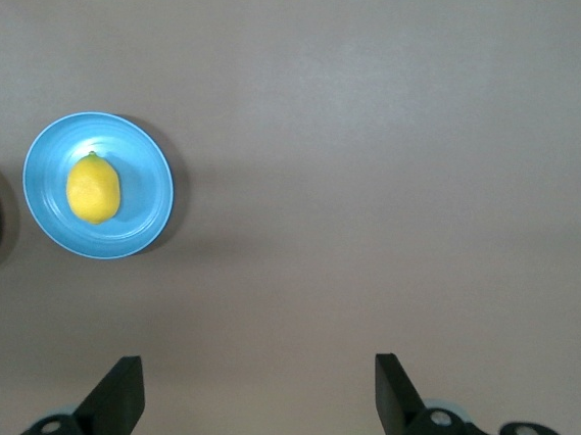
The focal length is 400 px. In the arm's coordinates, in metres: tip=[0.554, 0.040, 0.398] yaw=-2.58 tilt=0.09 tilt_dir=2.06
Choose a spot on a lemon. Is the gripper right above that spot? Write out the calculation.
Lemon: pixel (94, 189)
Going straight down, the gripper lands at: (277, 199)
Offset right in the image: about -0.226 m
Offset up in the image: about 0.026 m
Image right, in the arm's axes = (cos(yaw), sin(yaw)) = (cos(-2.58), sin(-2.58)) = (-0.846, -0.533)
Image up, in the arm's axes = (-sin(yaw), cos(yaw)) = (0.533, -0.846)
Move = offset right * image right + offset up * image up = -0.226 * (-0.846, -0.533) + 0.026 * (0.533, -0.846) = (0.205, 0.098) m
Goal = tip + move = (0.554, 0.040) + (0.205, 0.098) = (0.759, 0.138) m
Length of the move = sqrt(0.205^2 + 0.098^2) = 0.227 m
Lined up (within 0.02 m)? 0.227 >= 0.02, so no
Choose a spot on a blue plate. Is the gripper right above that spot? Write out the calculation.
Blue plate: pixel (141, 210)
Going straight down, the gripper lands at: (277, 199)
Offset right in the image: about -0.189 m
Offset up in the image: about -0.012 m
Image right, in the arm's axes = (cos(yaw), sin(yaw)) = (cos(-2.58), sin(-2.58)) = (-0.846, -0.533)
Image up, in the arm's axes = (-sin(yaw), cos(yaw)) = (0.533, -0.846)
Move = offset right * image right + offset up * image up = -0.189 * (-0.846, -0.533) + (-0.012) * (0.533, -0.846) = (0.153, 0.111) m
Goal = tip + move = (0.554, 0.040) + (0.153, 0.111) = (0.707, 0.151) m
Length of the move = sqrt(0.153^2 + 0.111^2) = 0.189 m
Lined up (within 0.02 m)? 0.189 >= 0.02, so no
